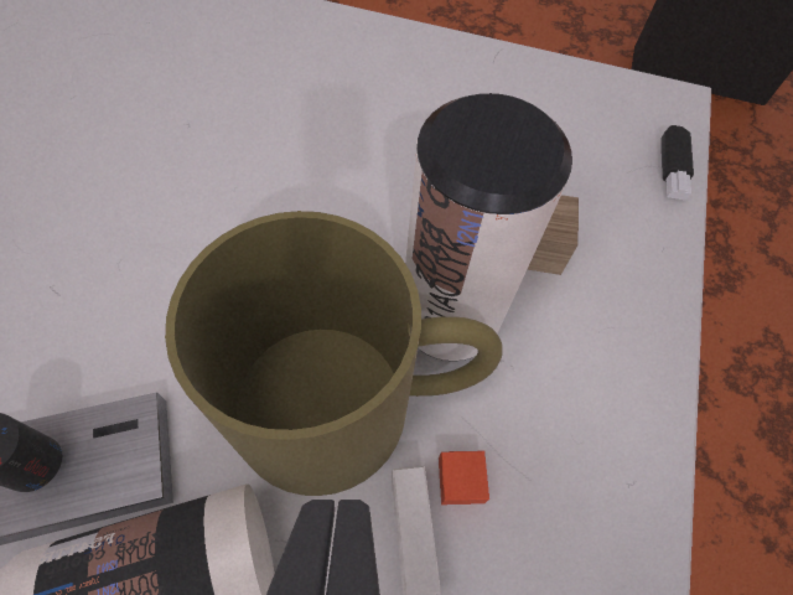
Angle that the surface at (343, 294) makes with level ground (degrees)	90
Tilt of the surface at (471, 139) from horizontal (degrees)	0
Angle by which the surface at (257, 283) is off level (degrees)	90
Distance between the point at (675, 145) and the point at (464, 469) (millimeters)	246
